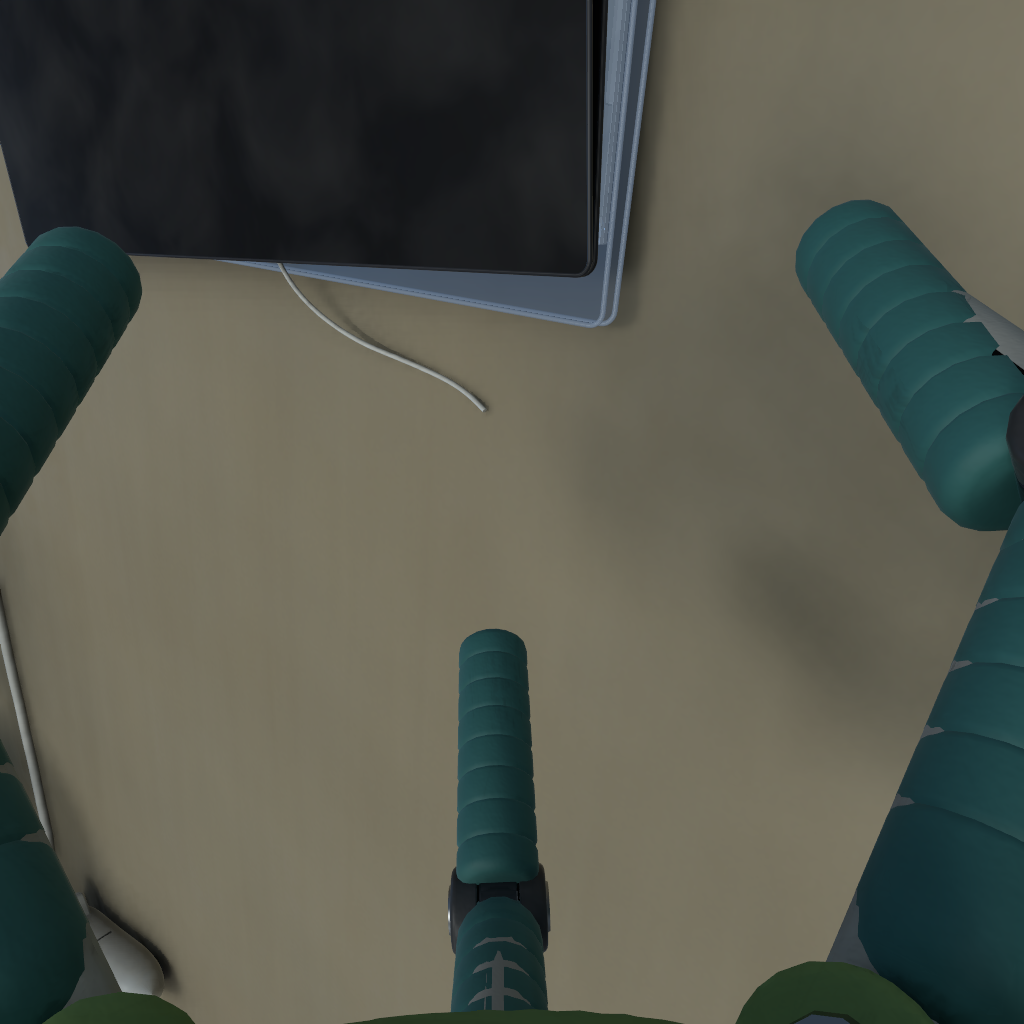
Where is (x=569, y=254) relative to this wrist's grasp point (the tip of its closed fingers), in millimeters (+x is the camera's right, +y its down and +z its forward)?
(20, -52, 79)

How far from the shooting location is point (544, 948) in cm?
13.4

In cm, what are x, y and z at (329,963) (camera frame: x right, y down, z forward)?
(-9.5, 23.4, 42.3)

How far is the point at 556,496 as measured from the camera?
0.832 feet

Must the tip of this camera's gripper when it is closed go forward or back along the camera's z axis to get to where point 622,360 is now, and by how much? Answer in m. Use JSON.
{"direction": "forward", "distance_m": 0.098}

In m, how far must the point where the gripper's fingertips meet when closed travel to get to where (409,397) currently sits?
0.157

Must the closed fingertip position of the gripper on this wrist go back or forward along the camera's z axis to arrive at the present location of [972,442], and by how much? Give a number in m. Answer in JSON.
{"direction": "back", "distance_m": 0.056}

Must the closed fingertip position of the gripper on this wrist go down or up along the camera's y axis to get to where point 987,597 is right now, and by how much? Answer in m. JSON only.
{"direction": "down", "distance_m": 0.021}

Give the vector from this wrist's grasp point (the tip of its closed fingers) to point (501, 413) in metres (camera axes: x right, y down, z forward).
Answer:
(0.002, -0.017, 0.129)

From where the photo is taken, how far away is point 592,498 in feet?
0.806

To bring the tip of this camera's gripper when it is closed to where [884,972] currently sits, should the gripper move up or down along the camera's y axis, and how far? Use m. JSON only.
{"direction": "down", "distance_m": 0.044}

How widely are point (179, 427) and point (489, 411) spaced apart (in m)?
0.186

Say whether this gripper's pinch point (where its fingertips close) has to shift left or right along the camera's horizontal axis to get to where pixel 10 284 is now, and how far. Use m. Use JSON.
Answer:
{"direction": "left", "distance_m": 0.051}

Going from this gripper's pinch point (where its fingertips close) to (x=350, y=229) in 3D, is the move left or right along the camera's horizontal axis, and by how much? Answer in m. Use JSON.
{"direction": "left", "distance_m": 0.045}

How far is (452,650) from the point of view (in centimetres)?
30.2

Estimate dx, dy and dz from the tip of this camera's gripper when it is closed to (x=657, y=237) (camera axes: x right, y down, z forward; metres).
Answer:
(0.043, -0.058, 0.082)

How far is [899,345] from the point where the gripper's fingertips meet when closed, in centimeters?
6.4

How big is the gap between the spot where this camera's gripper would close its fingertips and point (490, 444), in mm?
136

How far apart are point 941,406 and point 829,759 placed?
168mm
